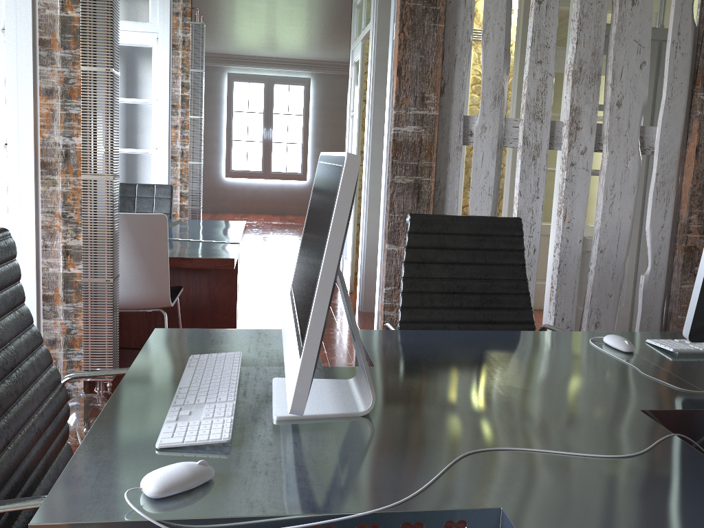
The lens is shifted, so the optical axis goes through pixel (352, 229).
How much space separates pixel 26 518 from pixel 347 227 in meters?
0.87

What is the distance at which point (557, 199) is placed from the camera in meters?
4.10

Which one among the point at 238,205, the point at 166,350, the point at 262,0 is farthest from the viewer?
the point at 238,205

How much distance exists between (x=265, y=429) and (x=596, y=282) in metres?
1.95

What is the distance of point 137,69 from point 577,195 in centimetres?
440

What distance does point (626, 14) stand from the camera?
2464 millimetres

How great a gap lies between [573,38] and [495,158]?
22.6 inches

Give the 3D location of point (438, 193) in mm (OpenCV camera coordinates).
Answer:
(347, -147, 2448)

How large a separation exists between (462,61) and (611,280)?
44.5 inches

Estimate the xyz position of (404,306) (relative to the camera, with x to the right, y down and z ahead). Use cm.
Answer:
(18, 26, 207)

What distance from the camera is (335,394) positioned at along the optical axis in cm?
121

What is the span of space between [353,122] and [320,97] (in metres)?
6.52

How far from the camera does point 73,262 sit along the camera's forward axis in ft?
7.68

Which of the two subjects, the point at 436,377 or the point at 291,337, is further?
the point at 436,377

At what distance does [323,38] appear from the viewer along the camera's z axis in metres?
9.46

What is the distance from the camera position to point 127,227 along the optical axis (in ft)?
8.84

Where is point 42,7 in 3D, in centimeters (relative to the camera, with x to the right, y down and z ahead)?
(-112, -81, 221)

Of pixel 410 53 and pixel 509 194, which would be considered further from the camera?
pixel 509 194

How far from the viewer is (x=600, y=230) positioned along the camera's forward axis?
2565 millimetres

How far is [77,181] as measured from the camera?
2305mm

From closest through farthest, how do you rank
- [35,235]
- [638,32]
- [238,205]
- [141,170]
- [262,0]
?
[35,235]
[638,32]
[141,170]
[262,0]
[238,205]

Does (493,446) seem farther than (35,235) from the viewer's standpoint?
No

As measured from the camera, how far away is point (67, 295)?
2.35 m
